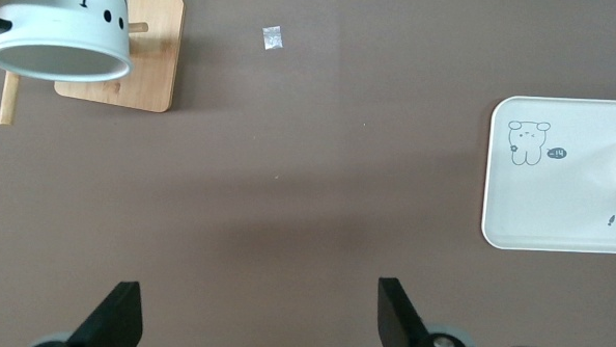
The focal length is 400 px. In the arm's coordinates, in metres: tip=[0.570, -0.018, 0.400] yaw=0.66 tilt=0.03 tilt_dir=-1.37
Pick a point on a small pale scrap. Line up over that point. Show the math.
Small pale scrap: pixel (271, 33)
Where the gripper would land: (284, 147)
Offset right in the picture ≈ -0.016 m
Offset up in the picture ≈ 0.159 m
Picture right, in the arm's axes = (cos(yaw), sin(yaw)) = (cos(0.66), sin(0.66)) = (0.790, 0.613)
Picture up, in the arm's axes = (-sin(yaw), cos(yaw)) = (-0.613, 0.790)
Move = offset right × picture right + offset up × picture up = -0.016 × (0.790, 0.613) + 0.159 × (-0.613, 0.790) = (-0.110, 0.116) m
Goal = tip + move = (0.570, -0.018) + (-0.110, 0.116) = (0.460, 0.098) m
Length of the move = √((-0.110)² + 0.116²) = 0.160 m
Lined up before moving (within 0.02 m)? 0.160 ≥ 0.02, so no
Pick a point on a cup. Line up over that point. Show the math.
Cup: pixel (59, 27)
Where the gripper would land: (284, 147)
Offset right in the picture ≈ -0.144 m
Offset up in the picture ≈ 0.126 m
Picture right, in the arm's axes = (cos(yaw), sin(yaw)) = (cos(0.66), sin(0.66)) = (0.790, 0.613)
Picture up, in the arm's axes = (-sin(yaw), cos(yaw)) = (-0.613, 0.790)
Move = offset right × picture right + offset up × picture up = -0.144 × (0.790, 0.613) + 0.126 × (-0.613, 0.790) = (-0.191, 0.011) m
Goal = tip + move = (0.570, -0.018) + (-0.191, 0.011) = (0.379, -0.007) m
Length of the move = √((-0.191)² + 0.011²) = 0.191 m
Lined up before moving (within 0.02 m)? 0.191 ≥ 0.02, so no
